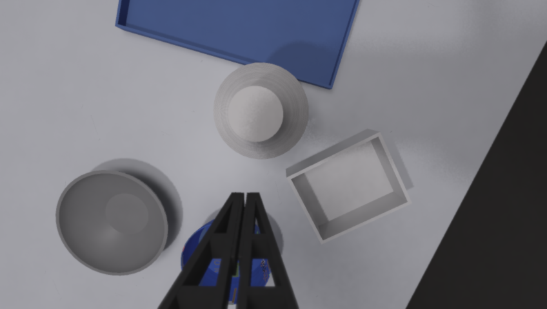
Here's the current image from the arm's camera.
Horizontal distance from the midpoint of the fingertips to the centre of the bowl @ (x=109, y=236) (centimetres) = 17.9
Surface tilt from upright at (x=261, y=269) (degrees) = 14
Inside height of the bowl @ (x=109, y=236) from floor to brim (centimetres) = 2.8
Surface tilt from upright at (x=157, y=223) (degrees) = 53
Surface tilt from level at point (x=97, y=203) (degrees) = 33
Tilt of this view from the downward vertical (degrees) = 10
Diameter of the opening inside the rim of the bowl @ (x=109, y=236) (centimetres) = 11.0
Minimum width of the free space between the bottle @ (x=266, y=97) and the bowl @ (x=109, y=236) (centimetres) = 10.6
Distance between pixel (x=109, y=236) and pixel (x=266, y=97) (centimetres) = 27.2
